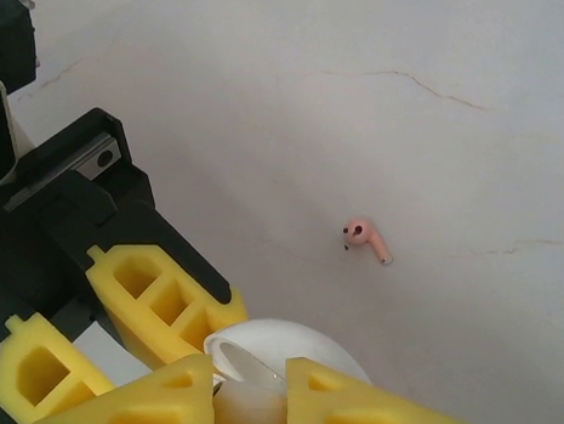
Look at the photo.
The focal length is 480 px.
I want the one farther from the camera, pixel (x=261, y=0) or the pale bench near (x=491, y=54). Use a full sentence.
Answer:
Comparing pixel (x=261, y=0) with the pale bench near (x=491, y=54), the object at greater depth is pixel (x=261, y=0).
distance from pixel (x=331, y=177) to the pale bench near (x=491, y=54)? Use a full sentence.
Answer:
In the real scene, pixel (x=331, y=177) and the pale bench near (x=491, y=54) are separated by 6.3 in, point to point.
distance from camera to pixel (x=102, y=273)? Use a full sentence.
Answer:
The camera's distance to pixel (x=102, y=273) comes out to 4.8 in.
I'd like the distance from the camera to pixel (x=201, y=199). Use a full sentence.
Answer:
From the viewpoint of this photo, pixel (x=201, y=199) is 12.4 in away.
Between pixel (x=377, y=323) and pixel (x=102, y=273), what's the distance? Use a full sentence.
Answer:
The 3D distance between pixel (x=377, y=323) and pixel (x=102, y=273) comes to 6.8 in.
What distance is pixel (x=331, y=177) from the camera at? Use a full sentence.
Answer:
Pixel (x=331, y=177) lies at roughly 12.3 in from the camera.
